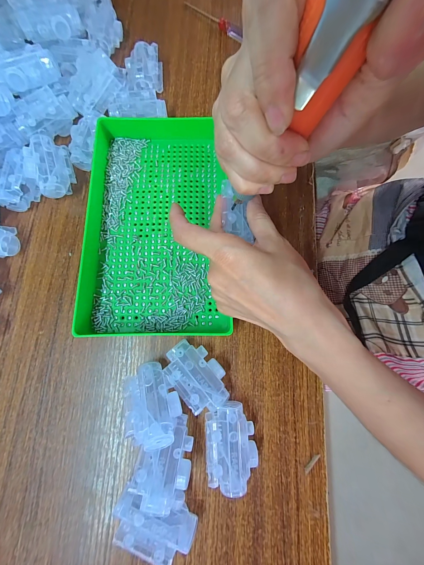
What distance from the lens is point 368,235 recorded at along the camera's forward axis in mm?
328

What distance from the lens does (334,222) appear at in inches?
14.57

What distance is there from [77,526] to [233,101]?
349 millimetres

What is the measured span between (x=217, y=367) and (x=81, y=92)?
13.73 inches

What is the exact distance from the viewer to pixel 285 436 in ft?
0.75

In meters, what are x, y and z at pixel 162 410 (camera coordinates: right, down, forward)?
(-0.042, 0.108, 0.196)

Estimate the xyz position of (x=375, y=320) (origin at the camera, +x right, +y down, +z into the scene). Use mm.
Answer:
(222, 51, 317)

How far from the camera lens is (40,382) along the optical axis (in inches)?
9.41

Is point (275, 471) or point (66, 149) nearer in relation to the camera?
point (275, 471)

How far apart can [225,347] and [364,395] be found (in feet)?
0.41

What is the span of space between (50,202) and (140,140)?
133 millimetres

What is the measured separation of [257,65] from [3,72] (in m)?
0.33

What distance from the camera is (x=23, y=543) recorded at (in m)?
0.21

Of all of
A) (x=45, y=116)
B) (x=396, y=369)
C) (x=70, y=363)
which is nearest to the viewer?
(x=70, y=363)

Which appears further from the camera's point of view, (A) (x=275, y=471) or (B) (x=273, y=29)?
(A) (x=275, y=471)

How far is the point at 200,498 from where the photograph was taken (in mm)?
217

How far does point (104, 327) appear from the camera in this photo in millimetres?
239

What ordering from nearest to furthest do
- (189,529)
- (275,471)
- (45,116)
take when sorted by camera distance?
(189,529), (275,471), (45,116)

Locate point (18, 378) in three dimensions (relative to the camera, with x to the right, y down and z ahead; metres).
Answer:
(-0.198, 0.098, 0.239)

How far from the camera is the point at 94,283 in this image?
24.9 centimetres

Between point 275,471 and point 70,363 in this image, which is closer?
point 275,471

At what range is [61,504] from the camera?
8.49 inches

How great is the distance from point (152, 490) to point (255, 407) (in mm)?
112
